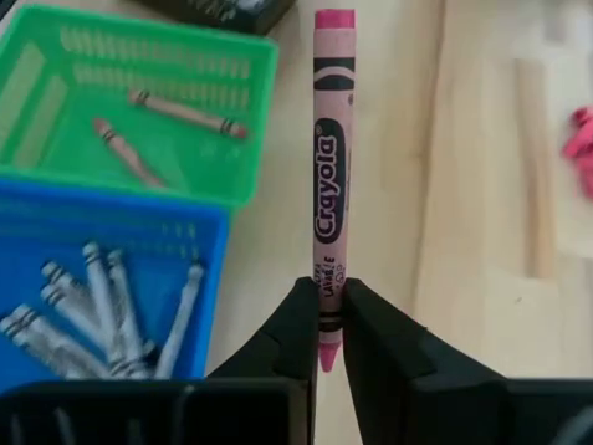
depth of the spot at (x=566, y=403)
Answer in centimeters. Estimated at 3.5 centimeters.
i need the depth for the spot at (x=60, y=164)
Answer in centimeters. Its depth is about 25.3 centimeters.
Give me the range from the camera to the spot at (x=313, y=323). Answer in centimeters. Looks like 7.8 centimeters.
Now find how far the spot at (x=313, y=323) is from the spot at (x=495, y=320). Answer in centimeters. 21.1 centimeters
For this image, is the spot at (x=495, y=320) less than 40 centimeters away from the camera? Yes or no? Yes
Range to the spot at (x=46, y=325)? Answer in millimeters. The camera is 206 millimeters from the spot at (x=46, y=325).
